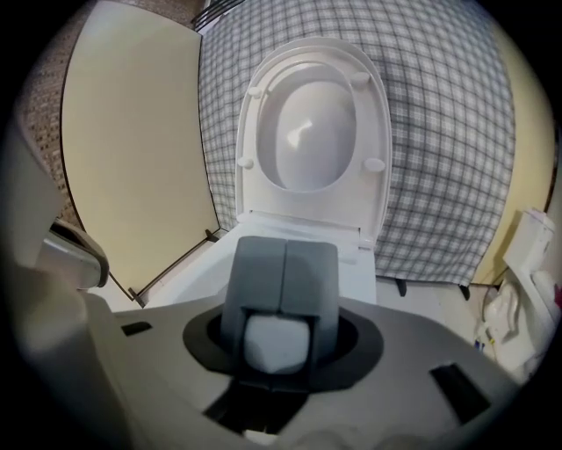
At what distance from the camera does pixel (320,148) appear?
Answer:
29.1 cm
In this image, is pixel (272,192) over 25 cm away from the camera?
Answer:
Yes
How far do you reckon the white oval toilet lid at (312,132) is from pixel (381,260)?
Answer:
65.9 cm
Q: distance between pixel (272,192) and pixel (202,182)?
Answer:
87.5 cm
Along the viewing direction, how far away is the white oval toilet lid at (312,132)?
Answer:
28.5 cm
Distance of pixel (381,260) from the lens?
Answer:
56.8 cm
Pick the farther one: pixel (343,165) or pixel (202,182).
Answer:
Pixel (202,182)
